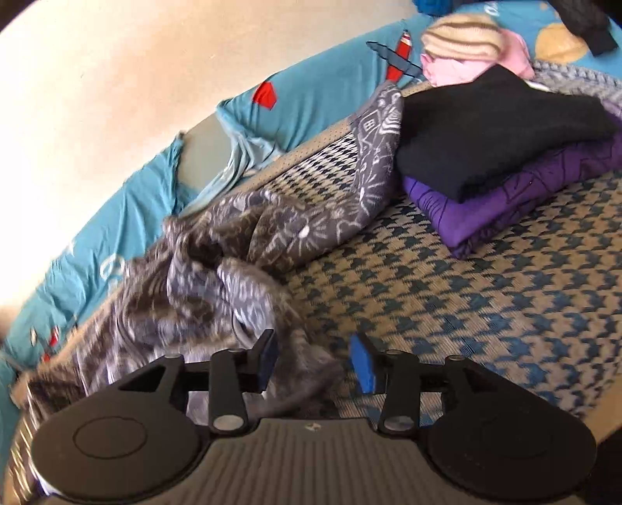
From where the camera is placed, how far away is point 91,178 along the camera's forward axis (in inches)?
19.61

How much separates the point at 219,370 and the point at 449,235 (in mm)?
181

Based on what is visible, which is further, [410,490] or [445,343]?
[445,343]

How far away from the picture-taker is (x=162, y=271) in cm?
32.2

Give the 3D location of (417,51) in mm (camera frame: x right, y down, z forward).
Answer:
(236, -492, 486)

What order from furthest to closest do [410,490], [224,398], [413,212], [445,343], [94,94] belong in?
[94,94] → [413,212] → [445,343] → [224,398] → [410,490]

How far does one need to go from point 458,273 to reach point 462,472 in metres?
0.178

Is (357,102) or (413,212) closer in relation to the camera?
(413,212)

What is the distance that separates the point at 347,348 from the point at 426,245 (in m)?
0.107

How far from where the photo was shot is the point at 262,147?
49.5cm

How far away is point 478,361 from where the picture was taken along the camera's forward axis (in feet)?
0.483

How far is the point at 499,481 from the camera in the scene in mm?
33

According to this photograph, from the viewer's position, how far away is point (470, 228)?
0.181 metres

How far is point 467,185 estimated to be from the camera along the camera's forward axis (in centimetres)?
17.5

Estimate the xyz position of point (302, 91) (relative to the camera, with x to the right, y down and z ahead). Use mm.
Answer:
(-21, -343, 488)

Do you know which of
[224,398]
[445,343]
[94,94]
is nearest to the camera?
[224,398]

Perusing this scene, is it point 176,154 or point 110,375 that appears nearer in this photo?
point 110,375

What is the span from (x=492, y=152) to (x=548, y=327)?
5.14 inches

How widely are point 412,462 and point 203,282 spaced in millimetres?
289

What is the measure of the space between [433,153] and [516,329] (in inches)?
5.91

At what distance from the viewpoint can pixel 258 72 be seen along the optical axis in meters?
0.518

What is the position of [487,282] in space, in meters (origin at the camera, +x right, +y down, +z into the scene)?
(0.121, 0.009, 0.176)

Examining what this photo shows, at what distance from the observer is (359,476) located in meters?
0.042
